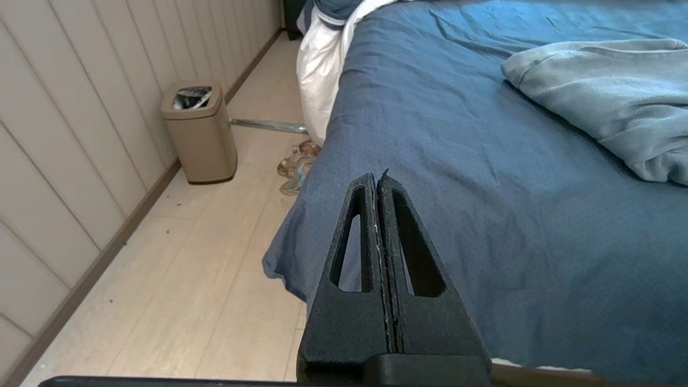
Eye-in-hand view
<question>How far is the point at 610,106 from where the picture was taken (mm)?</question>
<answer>415</answer>
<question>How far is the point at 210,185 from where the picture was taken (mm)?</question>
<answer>1277</answer>
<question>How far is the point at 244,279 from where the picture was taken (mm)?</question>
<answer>1026</answer>
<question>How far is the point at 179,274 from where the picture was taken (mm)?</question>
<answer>1023</answer>
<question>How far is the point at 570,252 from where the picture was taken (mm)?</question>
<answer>385</answer>
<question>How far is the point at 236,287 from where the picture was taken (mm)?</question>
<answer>1008</answer>
